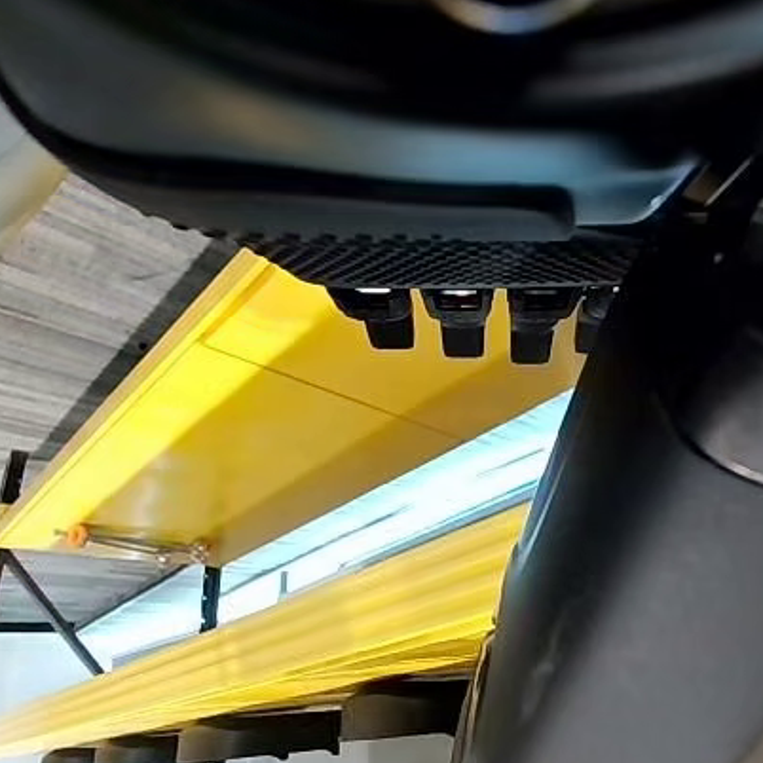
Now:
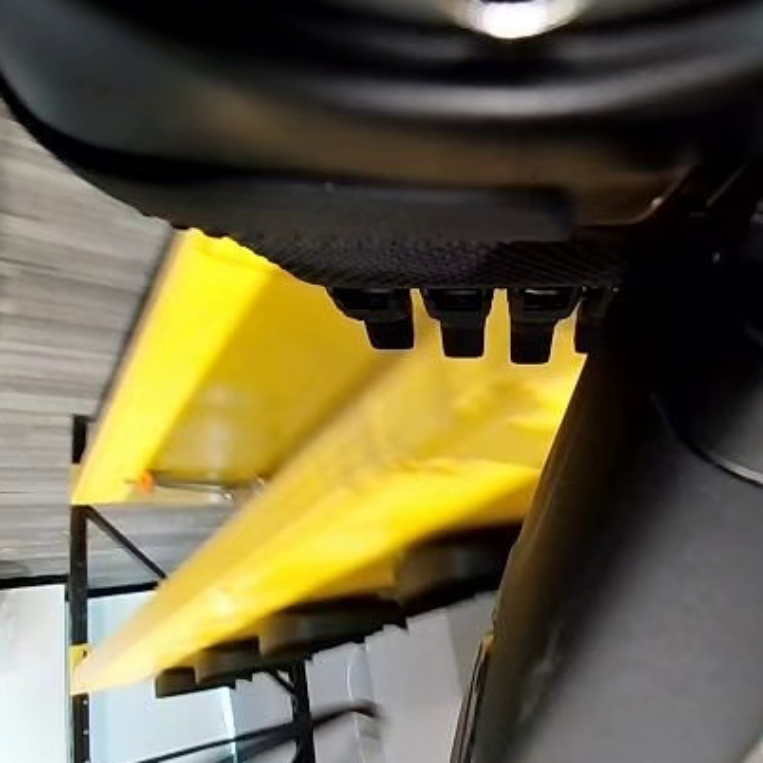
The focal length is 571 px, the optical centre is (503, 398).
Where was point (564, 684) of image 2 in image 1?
on the gripper
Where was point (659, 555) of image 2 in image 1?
on the gripper
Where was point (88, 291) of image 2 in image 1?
[63, 340]
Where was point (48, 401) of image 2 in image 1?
out of view
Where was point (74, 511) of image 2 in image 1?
out of view
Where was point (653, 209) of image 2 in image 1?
on the gripper
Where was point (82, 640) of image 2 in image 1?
out of view
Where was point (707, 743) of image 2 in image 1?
on the gripper
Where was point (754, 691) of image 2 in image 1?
on the gripper
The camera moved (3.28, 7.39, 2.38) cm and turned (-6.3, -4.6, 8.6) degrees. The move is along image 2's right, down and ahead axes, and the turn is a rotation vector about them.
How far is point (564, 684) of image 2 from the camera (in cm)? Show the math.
Match in image 1: it moves with the camera, so can't triangulate
Estimated depth ~ 8.7 cm
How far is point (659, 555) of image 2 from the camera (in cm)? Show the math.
Match in image 1: it moves with the camera, so can't triangulate
Estimated depth ~ 7.0 cm
